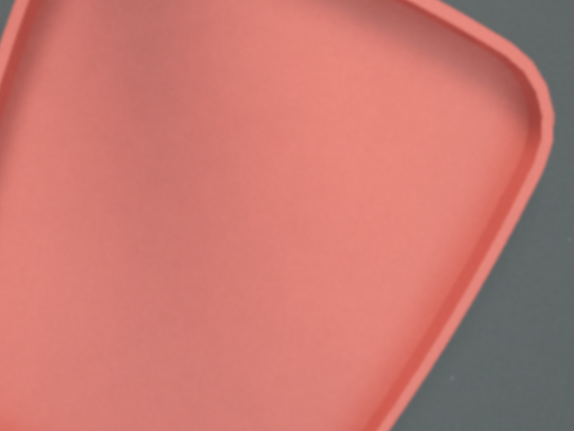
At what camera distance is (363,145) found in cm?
20.7

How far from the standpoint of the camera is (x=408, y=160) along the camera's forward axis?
8.26 inches

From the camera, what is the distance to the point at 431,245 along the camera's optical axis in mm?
221

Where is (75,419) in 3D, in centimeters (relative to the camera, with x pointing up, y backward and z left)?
(-10.1, -23.7, 10.3)

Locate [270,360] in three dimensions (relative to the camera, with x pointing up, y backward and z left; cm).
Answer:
(-6.4, -23.2, 0.7)

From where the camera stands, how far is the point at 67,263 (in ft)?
0.702

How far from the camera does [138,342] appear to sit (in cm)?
22.6

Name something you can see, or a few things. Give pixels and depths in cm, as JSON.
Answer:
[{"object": "tray", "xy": [222, 215], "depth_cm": 21.2}]

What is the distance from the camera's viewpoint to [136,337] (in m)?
0.225

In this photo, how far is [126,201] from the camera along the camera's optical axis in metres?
0.208

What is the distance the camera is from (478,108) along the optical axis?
205 mm
